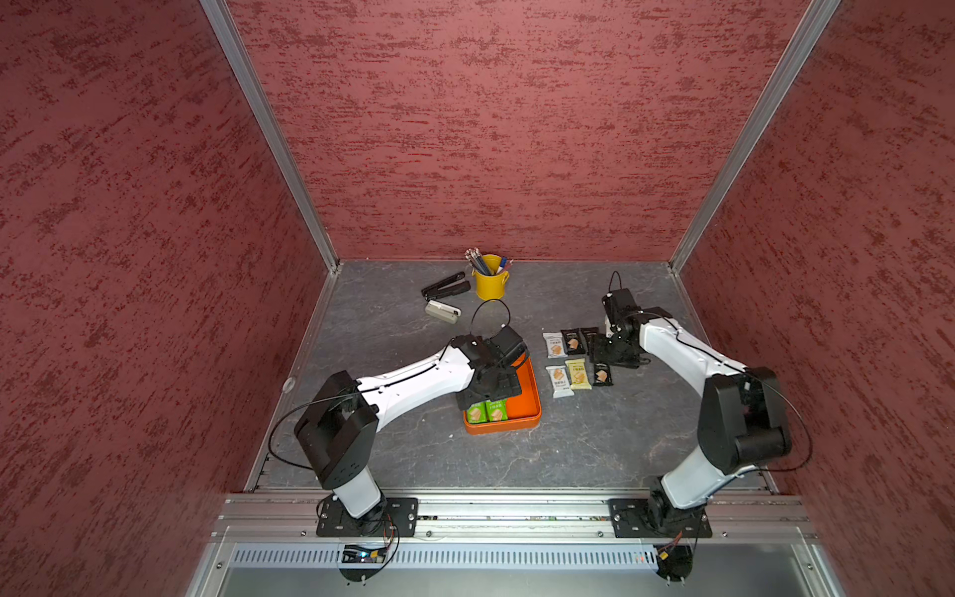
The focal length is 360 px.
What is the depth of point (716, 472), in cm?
51.7
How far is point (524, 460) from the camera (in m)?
0.834
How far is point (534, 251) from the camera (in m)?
1.247
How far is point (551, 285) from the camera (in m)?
1.180
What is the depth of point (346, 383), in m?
0.470
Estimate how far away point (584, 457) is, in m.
0.839
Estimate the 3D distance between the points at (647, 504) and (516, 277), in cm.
72.4
